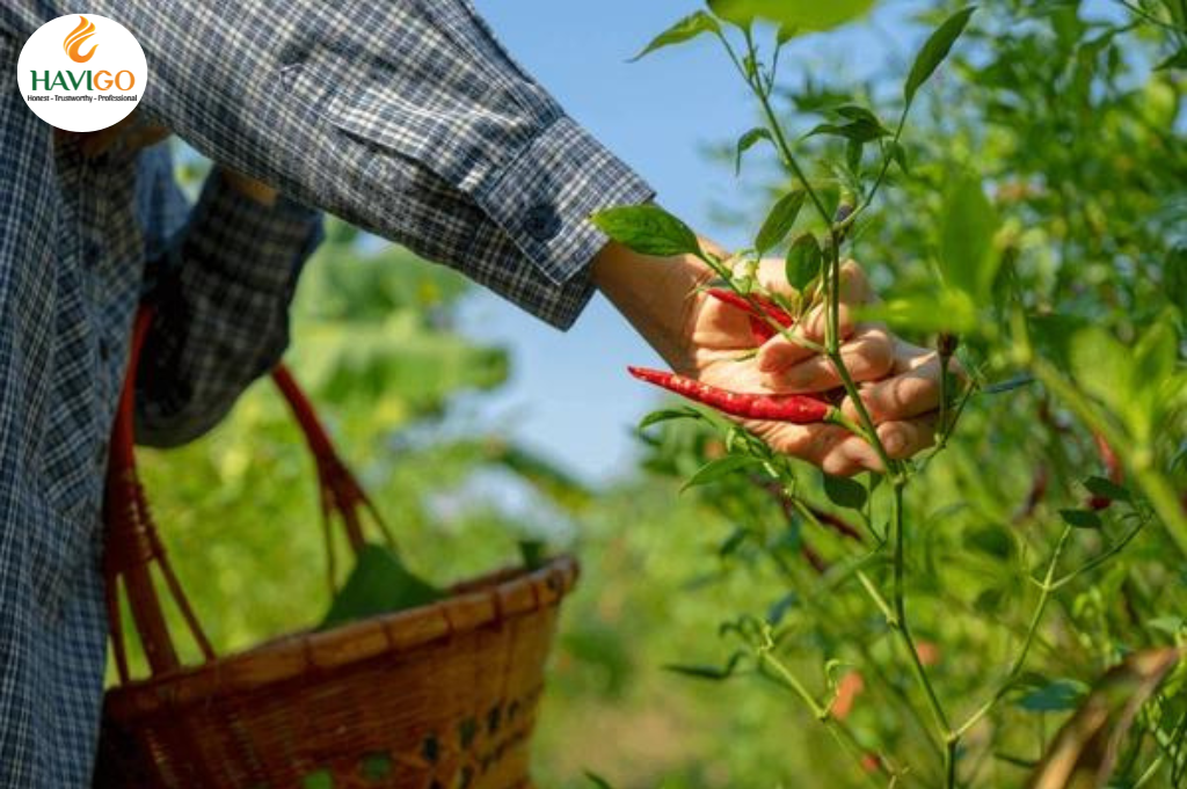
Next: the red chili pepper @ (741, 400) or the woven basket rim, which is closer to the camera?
red chili pepper
